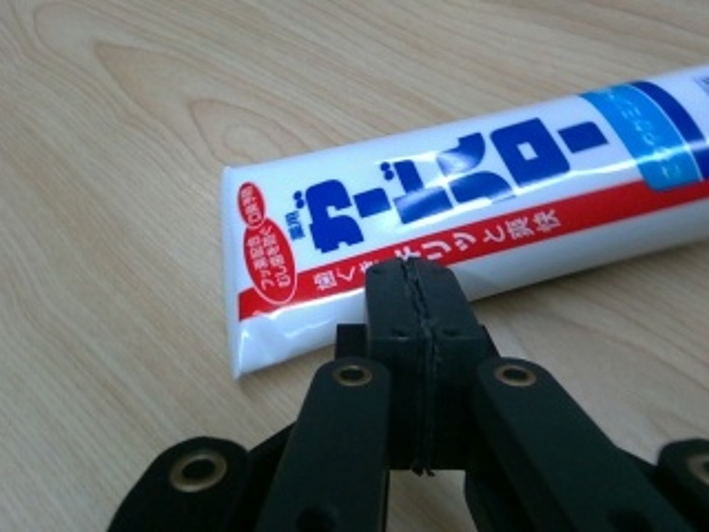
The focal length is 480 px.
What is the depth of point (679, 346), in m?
0.115
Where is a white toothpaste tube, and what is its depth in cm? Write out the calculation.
Location: (532, 193)
Edges: (513, 112), (549, 277)
Size in pixels = √((549 − 513)² + (277 − 112)²) = 169 px
Physical size ≈ 4.1 cm
Distance = focal length × physical size / size in pixels = 480 × 4.1 / 169 = 11.6 cm
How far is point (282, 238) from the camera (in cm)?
11.7
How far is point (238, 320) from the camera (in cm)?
11.8
